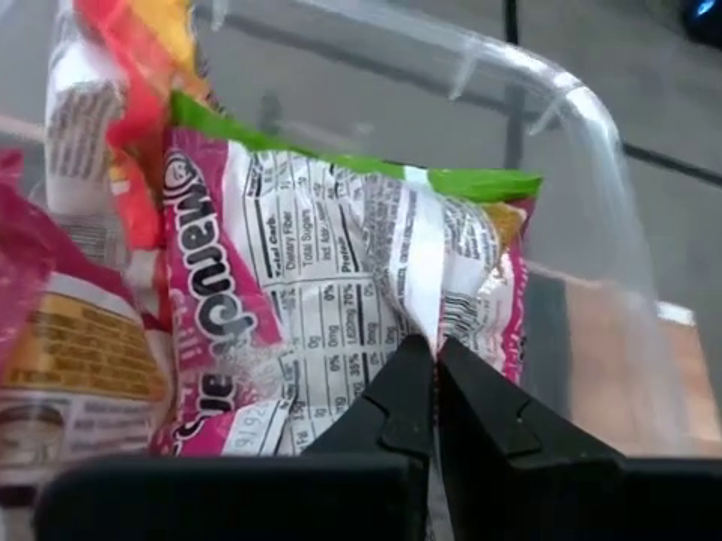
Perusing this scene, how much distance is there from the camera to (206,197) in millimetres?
117

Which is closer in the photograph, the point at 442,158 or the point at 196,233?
the point at 196,233

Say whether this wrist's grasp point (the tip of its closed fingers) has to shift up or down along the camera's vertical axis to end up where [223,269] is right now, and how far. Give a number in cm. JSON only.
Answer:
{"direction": "up", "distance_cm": 1.9}

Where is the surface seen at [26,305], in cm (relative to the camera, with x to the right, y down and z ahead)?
(-5.9, 0.6, 8.8)

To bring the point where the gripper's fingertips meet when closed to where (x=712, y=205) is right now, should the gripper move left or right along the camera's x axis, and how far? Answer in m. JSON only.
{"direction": "right", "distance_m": 1.367}

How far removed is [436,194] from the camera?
0.128 metres

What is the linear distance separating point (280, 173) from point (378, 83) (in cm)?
8.4

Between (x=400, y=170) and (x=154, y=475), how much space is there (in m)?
0.110

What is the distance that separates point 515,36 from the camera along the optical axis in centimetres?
205.2

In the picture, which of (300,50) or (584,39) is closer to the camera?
(300,50)

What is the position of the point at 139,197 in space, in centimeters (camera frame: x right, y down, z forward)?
(-5.2, -1.7, 11.7)

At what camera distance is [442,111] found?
0.193m

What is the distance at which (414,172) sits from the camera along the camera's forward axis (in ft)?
0.440

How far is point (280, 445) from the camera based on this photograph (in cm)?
10.0

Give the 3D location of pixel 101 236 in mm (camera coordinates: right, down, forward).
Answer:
(-60, -8, 115)

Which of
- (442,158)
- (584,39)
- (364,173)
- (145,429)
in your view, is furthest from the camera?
(584,39)

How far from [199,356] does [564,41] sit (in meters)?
2.485

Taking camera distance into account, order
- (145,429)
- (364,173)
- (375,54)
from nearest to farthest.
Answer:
(145,429) → (364,173) → (375,54)

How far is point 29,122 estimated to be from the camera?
26.5 centimetres

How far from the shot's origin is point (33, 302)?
89mm

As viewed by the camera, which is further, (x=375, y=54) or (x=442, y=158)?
(x=442, y=158)

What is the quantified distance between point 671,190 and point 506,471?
215.8 cm

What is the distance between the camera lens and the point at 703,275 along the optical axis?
163.8 cm

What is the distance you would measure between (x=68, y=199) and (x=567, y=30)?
2.568 meters

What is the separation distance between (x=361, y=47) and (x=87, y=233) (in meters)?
0.113

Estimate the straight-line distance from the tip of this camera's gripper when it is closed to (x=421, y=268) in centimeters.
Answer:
2.0

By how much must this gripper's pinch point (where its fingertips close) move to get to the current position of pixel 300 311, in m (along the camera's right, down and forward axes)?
(-0.030, -0.010, 0.003)
